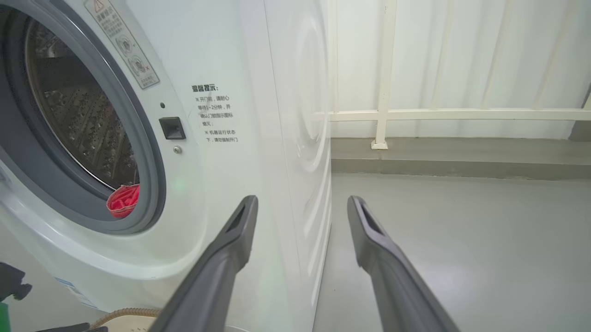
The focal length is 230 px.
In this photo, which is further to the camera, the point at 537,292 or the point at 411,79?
the point at 411,79

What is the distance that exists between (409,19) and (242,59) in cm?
93.6

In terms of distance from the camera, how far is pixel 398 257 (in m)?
0.067

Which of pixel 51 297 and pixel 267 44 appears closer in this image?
pixel 267 44

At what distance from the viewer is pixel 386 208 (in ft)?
2.481

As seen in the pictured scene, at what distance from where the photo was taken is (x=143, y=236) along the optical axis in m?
0.319

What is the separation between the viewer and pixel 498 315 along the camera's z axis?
43.2 centimetres

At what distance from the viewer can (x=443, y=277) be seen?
1.717ft

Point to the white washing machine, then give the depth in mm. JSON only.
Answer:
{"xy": [259, 138], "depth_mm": 175}

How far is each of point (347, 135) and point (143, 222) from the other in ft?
3.031

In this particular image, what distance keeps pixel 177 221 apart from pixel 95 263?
9.31 inches

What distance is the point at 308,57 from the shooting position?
0.308 m

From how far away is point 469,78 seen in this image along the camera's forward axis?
0.851 meters

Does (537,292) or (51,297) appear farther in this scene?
(51,297)

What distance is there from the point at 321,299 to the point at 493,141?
3.199 feet

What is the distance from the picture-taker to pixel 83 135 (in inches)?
19.18

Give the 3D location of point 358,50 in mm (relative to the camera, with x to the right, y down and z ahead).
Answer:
(256, -451, 880)

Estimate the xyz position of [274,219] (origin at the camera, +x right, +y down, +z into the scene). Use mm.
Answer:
(-18, 51, 213)

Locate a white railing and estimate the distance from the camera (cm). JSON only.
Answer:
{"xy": [383, 115], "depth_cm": 91.6}
